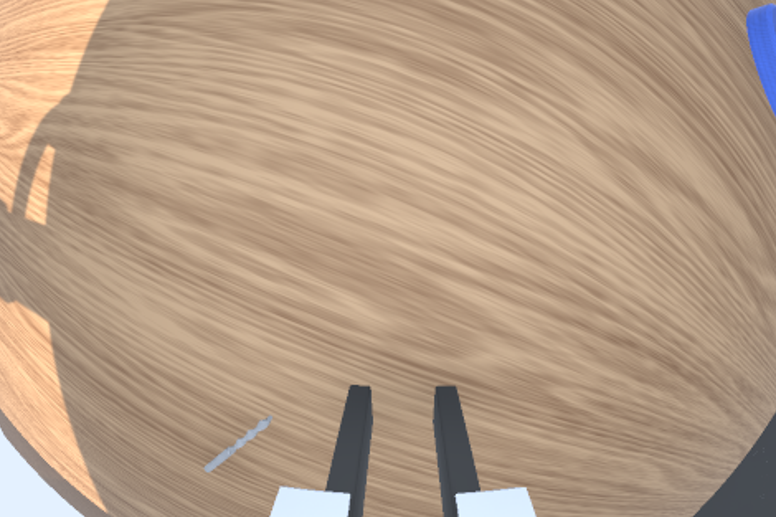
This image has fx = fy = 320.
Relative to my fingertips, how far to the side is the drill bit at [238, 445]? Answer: 7.7 centimeters left.
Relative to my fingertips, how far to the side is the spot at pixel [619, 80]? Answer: 7.9 centimeters right.
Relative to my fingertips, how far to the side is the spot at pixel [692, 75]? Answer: 12.5 centimeters right.
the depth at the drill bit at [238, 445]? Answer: 12.5 centimeters.
